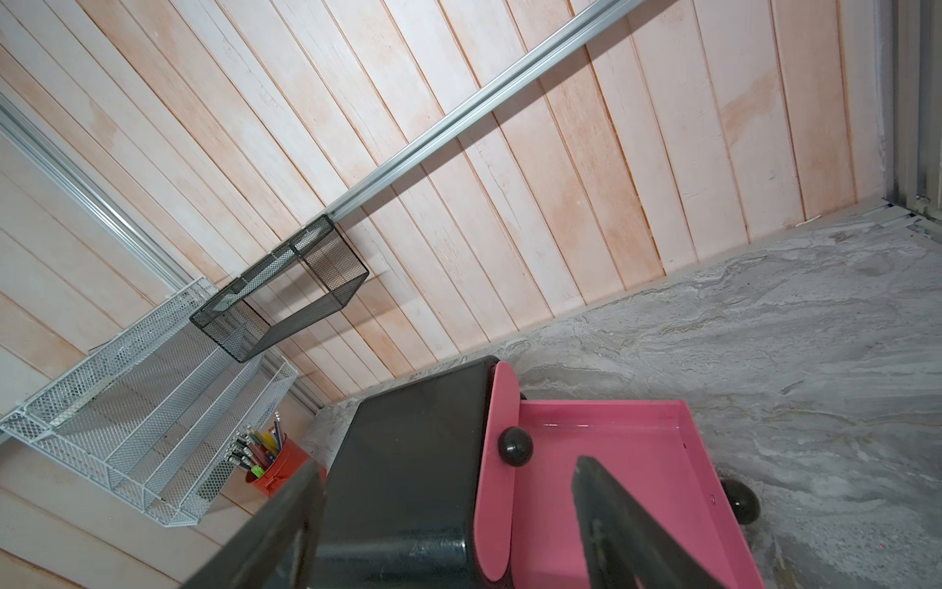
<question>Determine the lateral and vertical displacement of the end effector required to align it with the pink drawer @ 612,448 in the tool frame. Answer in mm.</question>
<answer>right 173 millimeters, down 215 millimeters</answer>
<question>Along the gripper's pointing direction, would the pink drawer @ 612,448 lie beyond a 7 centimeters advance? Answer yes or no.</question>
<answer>yes</answer>
